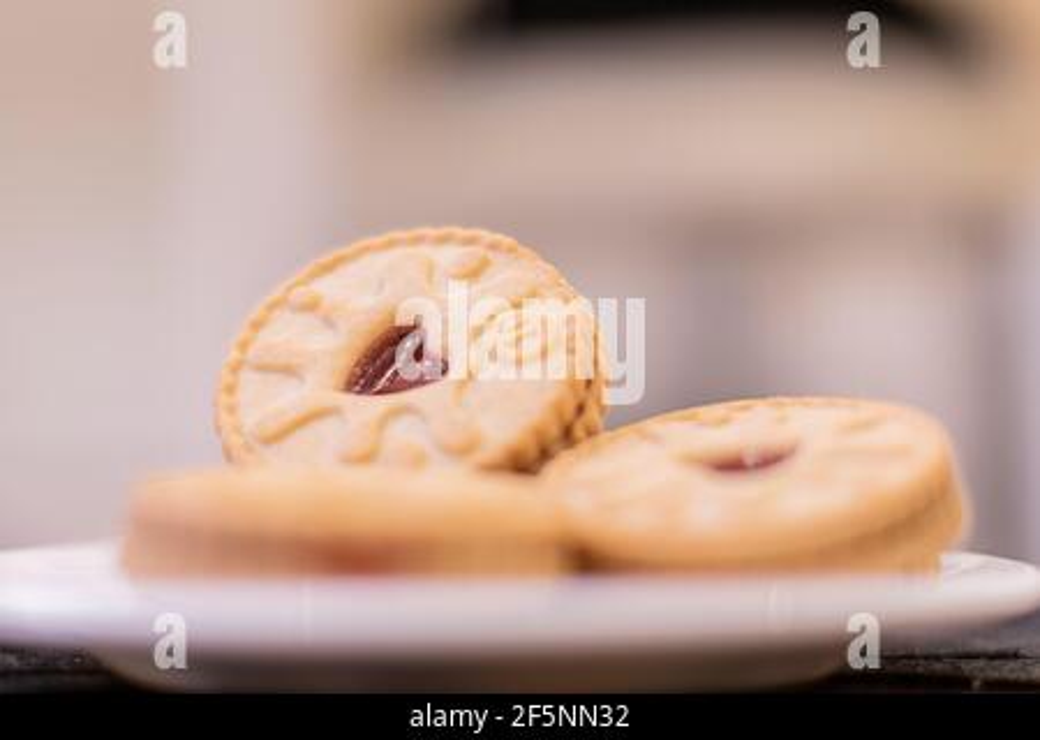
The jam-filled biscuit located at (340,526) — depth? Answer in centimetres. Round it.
Depth: 30 centimetres.
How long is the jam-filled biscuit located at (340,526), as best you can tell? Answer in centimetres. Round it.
About 6 centimetres.
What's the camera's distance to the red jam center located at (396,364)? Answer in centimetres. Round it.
I'd estimate 38 centimetres.
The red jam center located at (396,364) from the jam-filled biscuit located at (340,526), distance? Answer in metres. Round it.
Around 0.08 metres, point to point.
